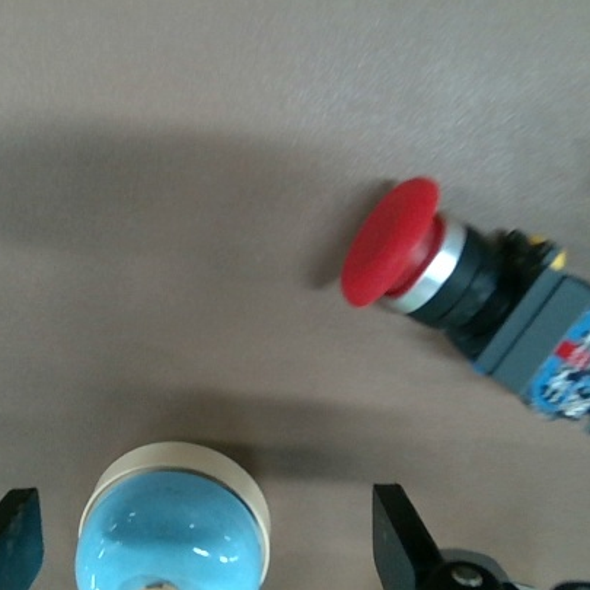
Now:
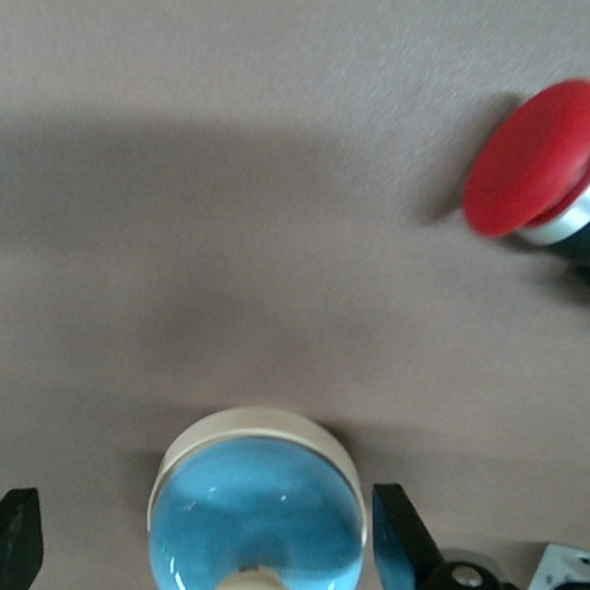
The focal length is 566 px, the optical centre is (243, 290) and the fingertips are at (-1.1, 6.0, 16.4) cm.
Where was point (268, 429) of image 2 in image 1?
[184, 462]
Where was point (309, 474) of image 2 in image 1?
[215, 505]
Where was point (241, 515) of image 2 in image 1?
[154, 538]
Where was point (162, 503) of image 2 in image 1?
[90, 523]
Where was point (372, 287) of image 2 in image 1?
[278, 333]
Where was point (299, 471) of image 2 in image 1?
[207, 502]
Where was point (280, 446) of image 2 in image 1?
[193, 478]
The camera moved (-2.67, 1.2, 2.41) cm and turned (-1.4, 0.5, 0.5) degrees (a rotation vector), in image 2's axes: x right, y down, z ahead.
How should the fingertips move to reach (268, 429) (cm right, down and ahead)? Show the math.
In image 1: (184, 462)
Lens distortion: small
Without the rotation = (184, 462) rotated by (1.4, -0.5, -0.5) degrees = (181, 448)
Disparity in x = 181 - 268 = -87 px
Pixels from centre = 181 - 243 = -62 px
Depth = (focal length * move right - pixels from centre * move ahead) / disparity = (566 * (-2.67) - (-62) * 2.41) / (-87) = (-1511.22 - (-149.42)) / (-87) = -1361.8 / (-87) = 15.7 cm
Right of the camera = (x - centre x) * depth / focal length = (268 - 243) * 15.7 / 566 = 0.7 cm
Down from the camera = (y - centre y) * depth / focal length = (429 - 290) * 15.7 / 566 = 3.9 cm
From the fingertips = (right, down, depth) - fingertips = (0.7, 3.9, 15.7) - (-1.1, 6.0, 16.4) = (1.8, -2.1, -0.7) cm
If I closed now, would that point be between the fingertips? no
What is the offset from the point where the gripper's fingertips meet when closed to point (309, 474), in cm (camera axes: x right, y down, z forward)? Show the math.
In image 1: (215, 505)
Lens distortion: small
Without the rotation = (215, 505) rotated by (1.4, -0.5, -0.5) degrees = (212, 490)
Disparity in x = 212 - 309 = -97 px
Pixels from centre = 212 - 243 = -31 px
Depth = (focal length * move right - pixels from centre * move ahead) / disparity = (566 * (-2.67) - (-31) * 2.41) / (-97) = (-1511.22 - (-74.71)) / (-97) = -1436.51 / (-97) = 14.8 cm
Right of the camera = (x - centre x) * depth / focal length = (309 - 243) * 14.8 / 566 = 1.7 cm
Down from the camera = (y - centre y) * depth / focal length = (474 - 290) * 14.8 / 566 = 4.8 cm
From the fingertips = (right, down, depth) - fingertips = (1.7, 4.8, 14.8) - (-1.1, 6.0, 16.4) = (2.8, -1.2, -1.6) cm
If I closed now, would that point be between the fingertips? maybe
